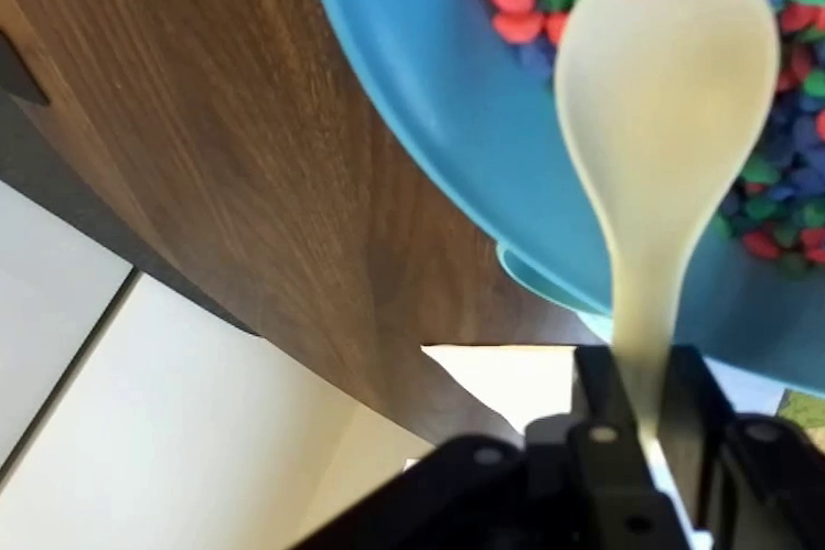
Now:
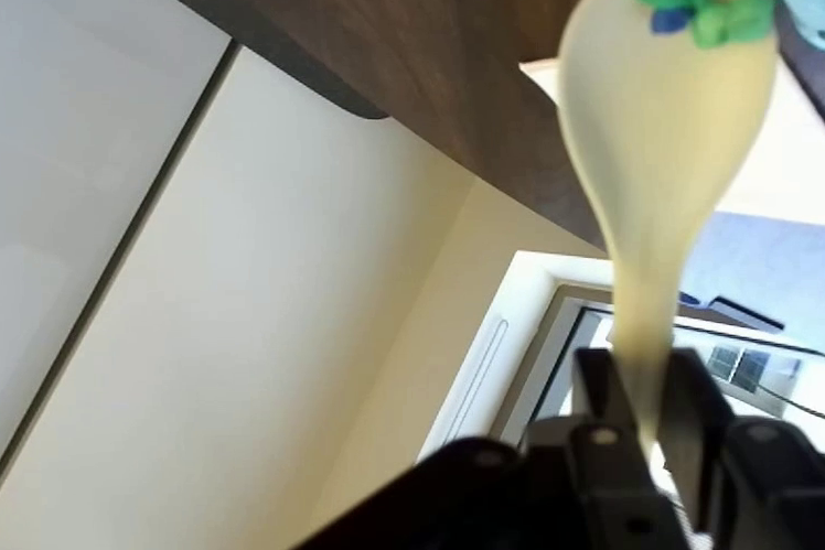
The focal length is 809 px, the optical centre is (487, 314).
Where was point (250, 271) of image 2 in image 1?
[136, 491]
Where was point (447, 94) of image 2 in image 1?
[360, 359]
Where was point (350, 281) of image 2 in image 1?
[238, 496]
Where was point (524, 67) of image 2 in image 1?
[425, 348]
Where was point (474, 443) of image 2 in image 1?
on the gripper
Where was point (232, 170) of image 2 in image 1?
[123, 390]
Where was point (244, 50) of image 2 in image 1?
[144, 277]
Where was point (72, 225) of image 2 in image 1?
out of view
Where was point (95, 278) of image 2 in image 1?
out of view
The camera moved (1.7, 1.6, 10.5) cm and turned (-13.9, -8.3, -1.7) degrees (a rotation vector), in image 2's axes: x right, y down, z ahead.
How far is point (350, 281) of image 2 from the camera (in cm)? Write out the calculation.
In image 1: (238, 496)
Lens distortion: small
Without the rotation = (238, 496) rotated by (13.9, 8.3, 1.7) degrees = (364, 289)
Shift in x = 364 − 350 = 14 px
Pixels from centre = 364 − 487 = -123 px
Depth = (focal length × move right − pixels from centre × move ahead) ÷ shift = (809 × 1.7 − (-123) × 10.5) ÷ 14 = (1375.3 − (-1291.5)) ÷ 14 = 2666.8 ÷ 14 = 190.5 cm
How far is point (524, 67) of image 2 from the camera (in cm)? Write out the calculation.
In image 1: (425, 348)
Lens distortion: small
Without the rotation = (425, 348) rotated by (13.9, 8.3, 1.7) degrees = (545, 149)
Shift in y = 149 − 67 = 82 px
Pixels from centre = 149 − 314 = -165 px
Depth = (focal length × move down − pixels from centre × move ahead) ÷ shift = (809 × 1.6 − (-165) × 10.5) ÷ 82 = (1294.4 − (-1732.5)) ÷ 82 = 3026.9 ÷ 82 = 36.9 cm
